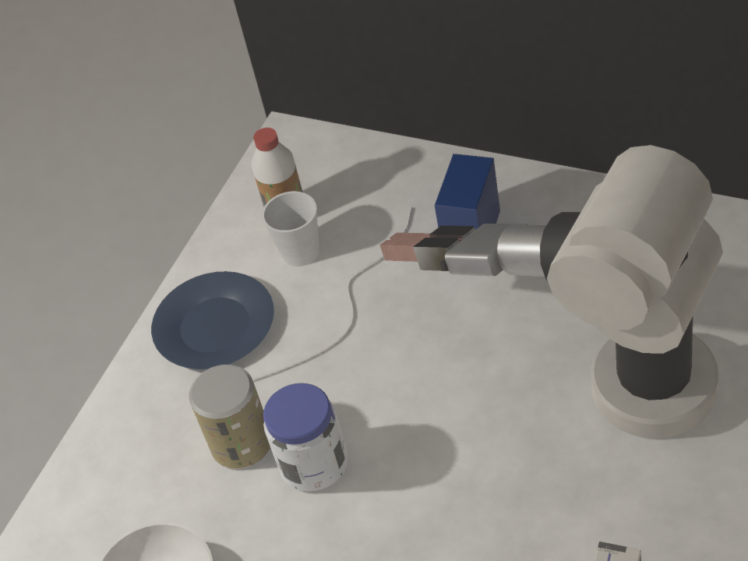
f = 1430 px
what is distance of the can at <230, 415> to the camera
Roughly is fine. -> 1.6 m
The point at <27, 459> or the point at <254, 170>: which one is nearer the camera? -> the point at <254, 170>
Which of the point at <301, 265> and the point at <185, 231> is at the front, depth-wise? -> the point at <301, 265>
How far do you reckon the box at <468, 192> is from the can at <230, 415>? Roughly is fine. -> 0.4 m
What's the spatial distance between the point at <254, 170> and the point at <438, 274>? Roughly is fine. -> 0.3 m
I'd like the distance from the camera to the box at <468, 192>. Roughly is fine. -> 1.8 m
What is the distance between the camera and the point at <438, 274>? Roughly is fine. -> 1.8 m
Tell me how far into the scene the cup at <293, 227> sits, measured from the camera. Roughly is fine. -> 1.9 m
